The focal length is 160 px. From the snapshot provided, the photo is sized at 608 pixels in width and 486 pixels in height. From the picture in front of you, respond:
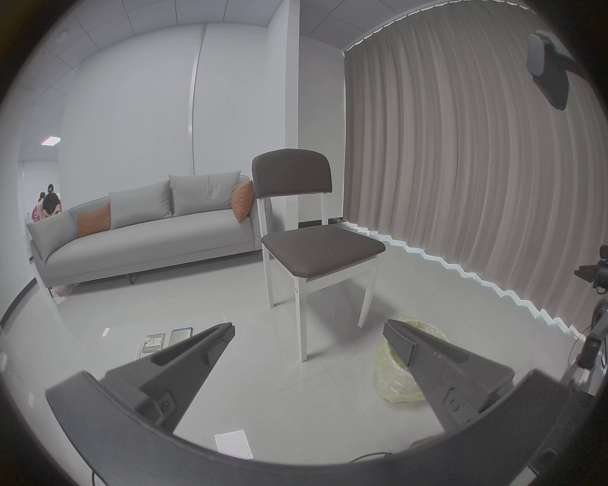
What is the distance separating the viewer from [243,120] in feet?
4.988

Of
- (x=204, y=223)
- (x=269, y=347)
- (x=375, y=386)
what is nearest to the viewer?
(x=375, y=386)

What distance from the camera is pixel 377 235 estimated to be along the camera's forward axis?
79.02 inches

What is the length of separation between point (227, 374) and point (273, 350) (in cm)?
21.6

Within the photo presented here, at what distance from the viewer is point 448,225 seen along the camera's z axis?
48.67 inches

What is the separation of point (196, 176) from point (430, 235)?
2.371 metres

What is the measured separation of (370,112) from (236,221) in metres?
2.113

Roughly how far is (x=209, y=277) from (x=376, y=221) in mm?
1960

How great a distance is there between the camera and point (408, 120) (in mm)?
1298

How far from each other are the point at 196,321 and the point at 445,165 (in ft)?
7.221

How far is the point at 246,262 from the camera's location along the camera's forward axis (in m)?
1.382

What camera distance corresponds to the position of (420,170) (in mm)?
1345

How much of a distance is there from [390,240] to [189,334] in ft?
6.844

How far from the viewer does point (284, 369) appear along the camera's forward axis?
21.55 inches

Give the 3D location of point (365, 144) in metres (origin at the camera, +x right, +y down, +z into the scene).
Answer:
(0.791, -1.314, 1.876)

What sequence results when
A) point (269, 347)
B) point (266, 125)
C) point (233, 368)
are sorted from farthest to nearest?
1. point (266, 125)
2. point (269, 347)
3. point (233, 368)

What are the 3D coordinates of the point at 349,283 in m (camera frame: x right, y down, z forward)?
(0.308, 0.270, 1.094)

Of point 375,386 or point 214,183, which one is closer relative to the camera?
point 375,386

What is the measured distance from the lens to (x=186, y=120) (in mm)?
1254

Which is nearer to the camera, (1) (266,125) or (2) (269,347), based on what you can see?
(2) (269,347)

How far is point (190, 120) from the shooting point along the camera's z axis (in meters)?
1.266

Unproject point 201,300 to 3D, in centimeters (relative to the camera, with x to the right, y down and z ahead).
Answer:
(-64.9, 35.4, 89.1)

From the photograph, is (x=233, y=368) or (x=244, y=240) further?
(x=244, y=240)
